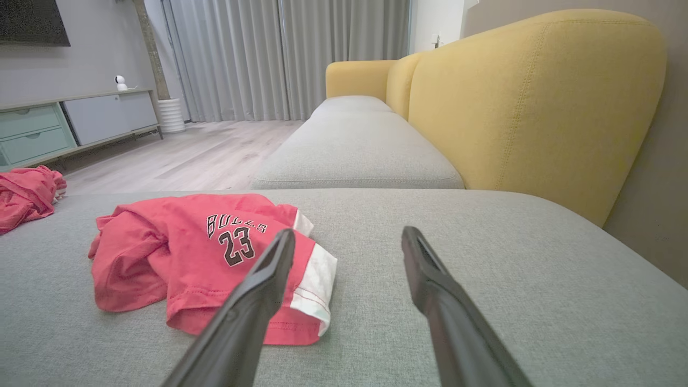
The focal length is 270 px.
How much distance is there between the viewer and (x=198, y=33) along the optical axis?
3.204 meters

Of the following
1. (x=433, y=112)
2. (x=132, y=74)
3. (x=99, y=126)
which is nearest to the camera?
(x=433, y=112)

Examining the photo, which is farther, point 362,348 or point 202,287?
point 202,287

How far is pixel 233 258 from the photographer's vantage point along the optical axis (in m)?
0.239

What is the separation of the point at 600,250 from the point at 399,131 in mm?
774

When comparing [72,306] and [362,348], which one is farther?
[72,306]

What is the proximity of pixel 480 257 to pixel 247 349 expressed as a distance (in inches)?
10.98

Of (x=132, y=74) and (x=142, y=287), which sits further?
(x=132, y=74)

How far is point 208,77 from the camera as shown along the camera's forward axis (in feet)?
11.283

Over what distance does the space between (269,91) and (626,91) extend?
12.073 feet

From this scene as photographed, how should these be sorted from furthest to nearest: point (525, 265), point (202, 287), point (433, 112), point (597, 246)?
point (433, 112)
point (597, 246)
point (525, 265)
point (202, 287)

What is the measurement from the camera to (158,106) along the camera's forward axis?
8.779 feet

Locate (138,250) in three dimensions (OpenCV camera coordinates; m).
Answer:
(-0.190, 0.033, 0.241)

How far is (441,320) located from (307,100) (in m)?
3.823

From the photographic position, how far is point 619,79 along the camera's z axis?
0.451 metres

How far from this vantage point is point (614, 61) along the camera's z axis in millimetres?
440

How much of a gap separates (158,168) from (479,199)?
2.110 metres

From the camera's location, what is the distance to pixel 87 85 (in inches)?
87.33

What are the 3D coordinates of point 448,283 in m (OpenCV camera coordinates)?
(0.030, 0.020, 0.076)

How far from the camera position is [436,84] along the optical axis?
98.1 cm

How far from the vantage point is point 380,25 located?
10.178 feet

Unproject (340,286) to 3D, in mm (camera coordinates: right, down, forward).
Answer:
(-4, 67, 249)

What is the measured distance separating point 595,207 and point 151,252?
0.809 m
